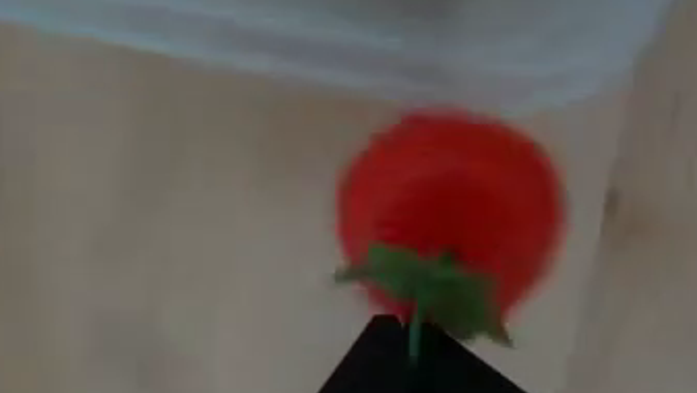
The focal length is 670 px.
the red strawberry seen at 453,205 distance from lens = 117 mm
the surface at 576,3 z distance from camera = 164 mm
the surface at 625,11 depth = 166 mm
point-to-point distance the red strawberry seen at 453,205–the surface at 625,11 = 83 mm
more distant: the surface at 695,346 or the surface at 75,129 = the surface at 695,346
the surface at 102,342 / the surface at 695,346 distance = 171 mm
